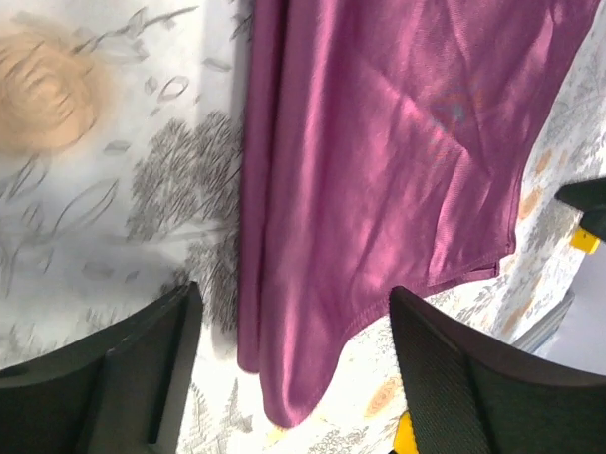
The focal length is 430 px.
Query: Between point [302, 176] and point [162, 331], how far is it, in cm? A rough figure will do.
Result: Roughly 7 cm
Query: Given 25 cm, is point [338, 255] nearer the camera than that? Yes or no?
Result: Yes
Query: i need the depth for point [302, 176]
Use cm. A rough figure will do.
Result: Roughly 15 cm
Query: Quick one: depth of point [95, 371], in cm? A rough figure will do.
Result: Roughly 7 cm
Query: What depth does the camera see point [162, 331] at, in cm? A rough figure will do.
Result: Roughly 11 cm
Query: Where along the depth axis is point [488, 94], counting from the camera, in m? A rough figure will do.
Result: Roughly 0.23 m
